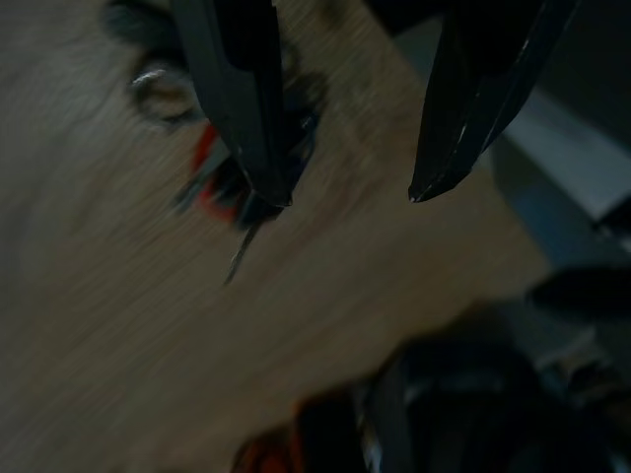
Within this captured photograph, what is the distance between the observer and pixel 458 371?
0.308 meters

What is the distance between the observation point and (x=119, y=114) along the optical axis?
152 mm

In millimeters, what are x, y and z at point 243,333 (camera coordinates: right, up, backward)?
(-53, -65, -281)

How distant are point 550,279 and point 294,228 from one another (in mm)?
127

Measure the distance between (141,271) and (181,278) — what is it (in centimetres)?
2.3

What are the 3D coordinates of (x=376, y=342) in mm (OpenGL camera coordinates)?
(49, -82, -323)

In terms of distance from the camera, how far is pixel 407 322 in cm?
30.8

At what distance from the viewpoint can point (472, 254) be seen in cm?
25.8

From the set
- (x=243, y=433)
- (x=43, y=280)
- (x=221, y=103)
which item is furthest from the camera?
(x=243, y=433)

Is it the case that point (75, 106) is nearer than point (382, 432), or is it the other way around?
point (75, 106)

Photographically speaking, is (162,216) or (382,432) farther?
(382,432)

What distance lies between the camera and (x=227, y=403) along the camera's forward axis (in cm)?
36.4

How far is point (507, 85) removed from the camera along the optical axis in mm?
67

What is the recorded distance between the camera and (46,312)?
0.767 feet

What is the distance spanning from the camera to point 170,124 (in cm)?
15.8

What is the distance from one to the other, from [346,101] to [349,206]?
60 mm

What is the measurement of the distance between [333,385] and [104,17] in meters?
0.333

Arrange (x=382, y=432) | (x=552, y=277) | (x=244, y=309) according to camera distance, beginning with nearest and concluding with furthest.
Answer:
(x=552, y=277)
(x=244, y=309)
(x=382, y=432)

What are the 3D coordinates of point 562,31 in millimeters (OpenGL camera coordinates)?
(38, 33, -60)

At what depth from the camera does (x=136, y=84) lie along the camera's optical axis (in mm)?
145

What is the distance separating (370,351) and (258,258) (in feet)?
0.511

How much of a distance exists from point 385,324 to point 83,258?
211 mm

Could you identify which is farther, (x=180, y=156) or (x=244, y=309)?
(x=244, y=309)
